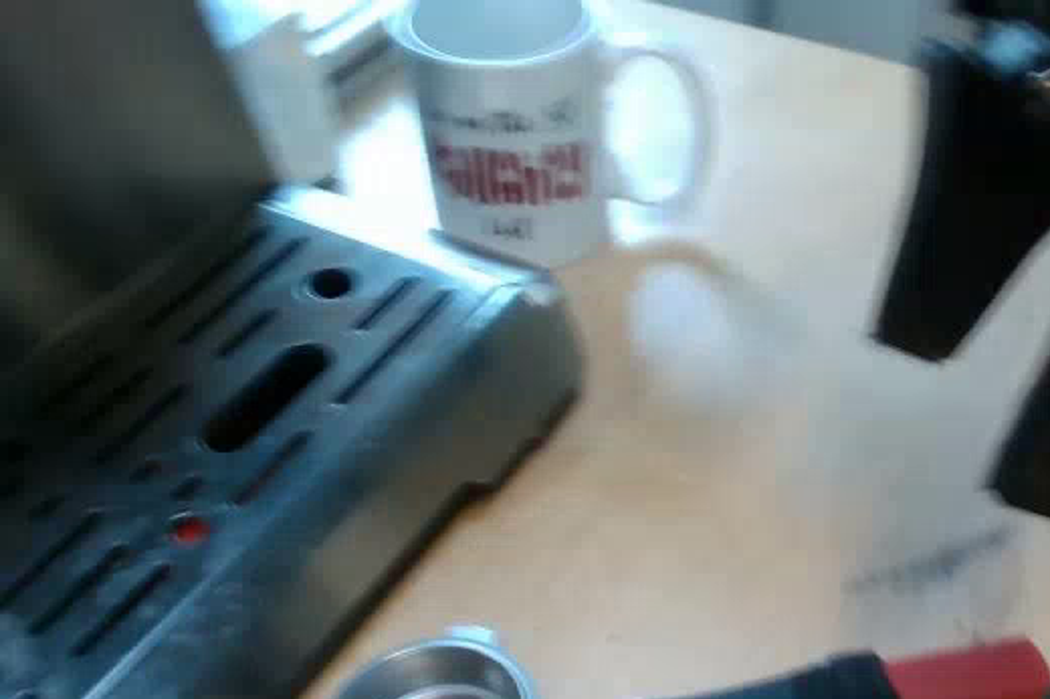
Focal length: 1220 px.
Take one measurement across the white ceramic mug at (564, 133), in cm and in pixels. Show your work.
Real span ~ 11.8 cm
Endpoints: (425, 133), (709, 133)
Span in pixels = 709 - 425 = 284 px
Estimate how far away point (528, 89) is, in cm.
46.3
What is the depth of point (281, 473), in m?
0.366
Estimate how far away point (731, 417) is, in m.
0.466
